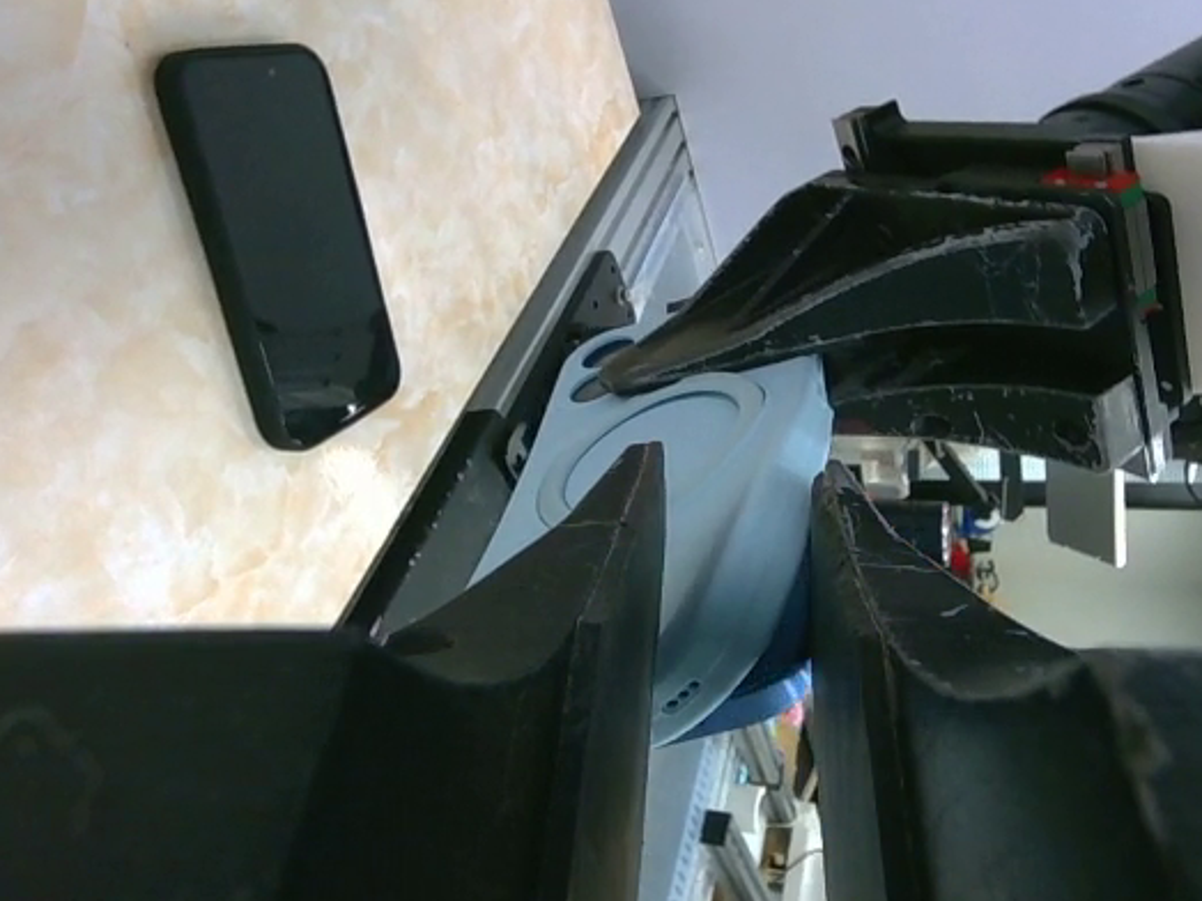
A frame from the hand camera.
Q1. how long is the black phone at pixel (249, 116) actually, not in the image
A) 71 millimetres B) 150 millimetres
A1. B) 150 millimetres

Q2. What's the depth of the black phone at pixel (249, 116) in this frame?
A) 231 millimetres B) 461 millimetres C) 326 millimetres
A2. C) 326 millimetres

